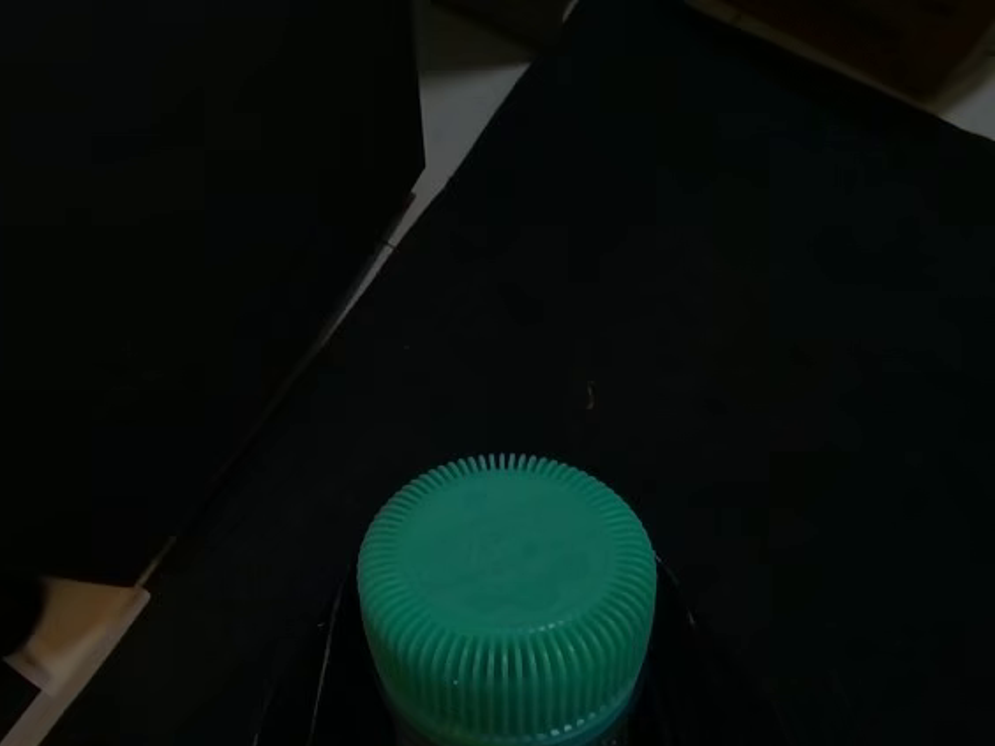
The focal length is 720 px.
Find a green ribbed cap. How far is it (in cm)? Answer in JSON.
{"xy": [510, 577], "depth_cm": 6.9}
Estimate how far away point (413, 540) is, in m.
0.076
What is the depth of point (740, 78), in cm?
91.0
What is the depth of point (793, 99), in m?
0.892
